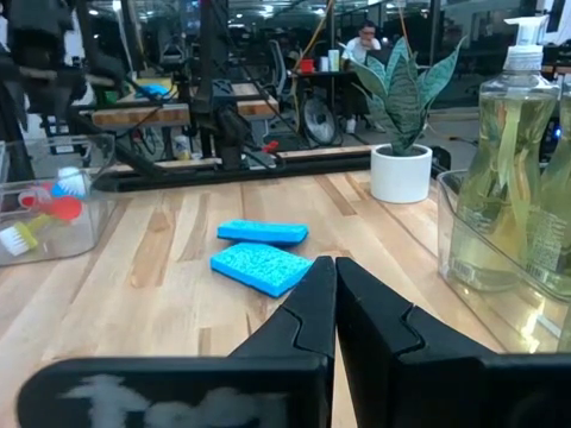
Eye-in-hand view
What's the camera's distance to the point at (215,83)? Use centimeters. 67.4
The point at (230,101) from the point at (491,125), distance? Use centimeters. 46.8
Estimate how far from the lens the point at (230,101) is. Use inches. 27.1
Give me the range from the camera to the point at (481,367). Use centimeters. 3.8
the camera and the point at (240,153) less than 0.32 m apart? No.
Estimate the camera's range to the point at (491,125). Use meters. 0.335
